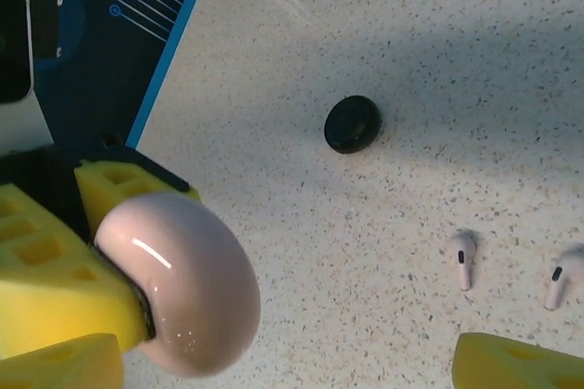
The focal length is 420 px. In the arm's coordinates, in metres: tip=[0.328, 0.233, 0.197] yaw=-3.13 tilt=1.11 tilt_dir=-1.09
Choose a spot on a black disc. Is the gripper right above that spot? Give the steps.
Black disc: at (352, 123)
Where the gripper would land: (528, 383)
Error right in the picture ≈ -0.074 m
Error up in the picture ≈ 0.193 m
Picture right, in the arm's axes = (cos(yaw), sin(yaw)) = (cos(-3.13), sin(-3.13)) = (-1.000, -0.012)
Picture up, in the arm's axes = (-sin(yaw), cos(yaw)) = (0.012, -1.000)
Move = error right × picture right + error up × picture up = -0.074 × (-1.000, -0.012) + 0.193 × (0.012, -1.000) = (0.076, -0.192) m
Target = tip + move = (0.328, 0.233) + (0.076, -0.192) = (0.404, 0.041) m
Distance to move = √(0.076² + (-0.192)²) = 0.206 m
Lined up (within 0.02 m)? 0.206 ≥ 0.02, so no
